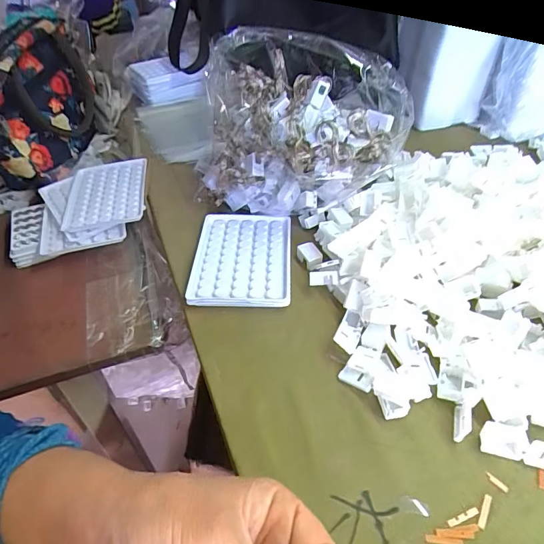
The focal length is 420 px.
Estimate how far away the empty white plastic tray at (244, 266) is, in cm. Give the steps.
Opposite edges: (192, 262), (290, 262)
Real span ≈ 10.0 cm
Span in pixels = 290 − 192 = 98 px
Depth = focal length × real span ÷ span in pixels = 420 × 10.0 ÷ 98 = 42.9 cm
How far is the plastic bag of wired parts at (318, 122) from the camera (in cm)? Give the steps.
Opposite edges: (211, 121), (413, 121)
Real span ≈ 22.2 cm
Span in pixels = 413 − 211 = 202 px
Depth = focal length × real span ÷ span in pixels = 420 × 22.2 ÷ 202 = 46.2 cm
